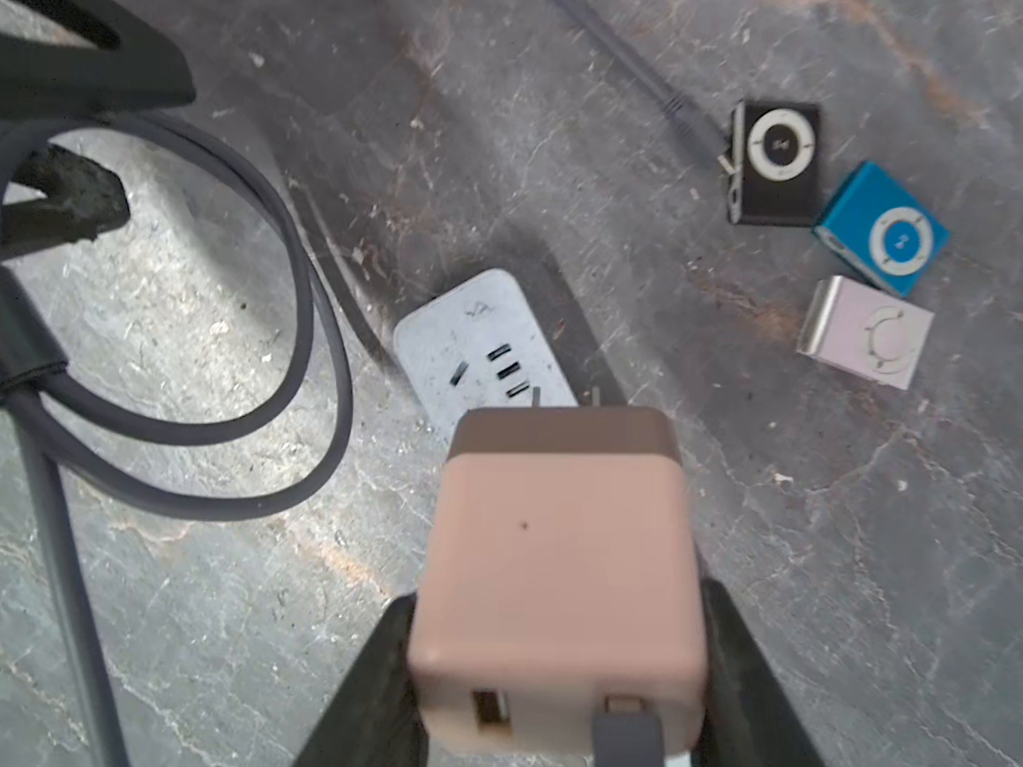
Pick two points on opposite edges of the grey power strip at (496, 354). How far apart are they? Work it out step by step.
Physical span ~ 4.5 cm
Opposite edges: (414, 396), (544, 330)
Span in pixels = sqrt((544 - 414)**2 + (396 - 330)**2) = 146 px
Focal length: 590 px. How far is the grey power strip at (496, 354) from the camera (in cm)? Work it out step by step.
Distance = focal length * physical span / span in pixels = 590 * 4.5 / 146 = 18.2 cm
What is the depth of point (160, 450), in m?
0.213
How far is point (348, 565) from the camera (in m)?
0.218
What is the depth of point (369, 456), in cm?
21.6
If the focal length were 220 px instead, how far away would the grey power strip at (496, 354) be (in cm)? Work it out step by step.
Distance = focal length * physical span / span in pixels = 220 * 4.5 / 146 = 6.8 cm
